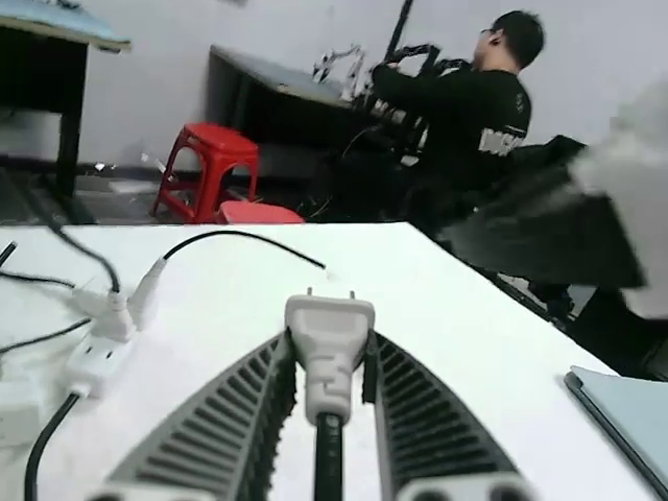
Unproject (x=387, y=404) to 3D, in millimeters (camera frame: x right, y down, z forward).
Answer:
(11, 32, 98)

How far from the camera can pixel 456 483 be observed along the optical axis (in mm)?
76

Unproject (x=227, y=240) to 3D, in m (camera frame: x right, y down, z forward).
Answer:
(-0.118, -0.011, 0.517)

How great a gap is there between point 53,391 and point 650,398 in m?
0.55

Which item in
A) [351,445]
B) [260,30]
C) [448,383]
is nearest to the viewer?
[351,445]

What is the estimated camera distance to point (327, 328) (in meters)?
0.12

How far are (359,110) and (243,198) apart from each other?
2.006 ft

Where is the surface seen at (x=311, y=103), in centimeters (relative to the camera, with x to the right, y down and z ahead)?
(-10.2, -64.7, 208.1)

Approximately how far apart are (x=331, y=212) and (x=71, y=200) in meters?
1.00

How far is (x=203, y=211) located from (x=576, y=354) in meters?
1.51

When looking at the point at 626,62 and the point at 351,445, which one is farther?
the point at 626,62

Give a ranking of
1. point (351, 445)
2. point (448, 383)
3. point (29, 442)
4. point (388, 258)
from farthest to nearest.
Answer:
point (388, 258)
point (448, 383)
point (351, 445)
point (29, 442)

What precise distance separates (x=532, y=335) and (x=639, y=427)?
0.486 ft

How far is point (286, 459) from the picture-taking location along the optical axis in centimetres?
29.3

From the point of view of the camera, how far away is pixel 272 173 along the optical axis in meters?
2.23

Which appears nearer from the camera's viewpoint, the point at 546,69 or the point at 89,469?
the point at 89,469

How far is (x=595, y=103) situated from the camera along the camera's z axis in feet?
6.88

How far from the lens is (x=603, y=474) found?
1.274 feet

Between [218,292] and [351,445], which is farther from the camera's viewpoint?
[218,292]

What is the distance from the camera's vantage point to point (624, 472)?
0.40 m

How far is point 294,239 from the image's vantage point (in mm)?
577

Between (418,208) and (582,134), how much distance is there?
3.323 ft

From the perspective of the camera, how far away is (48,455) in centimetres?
24.4
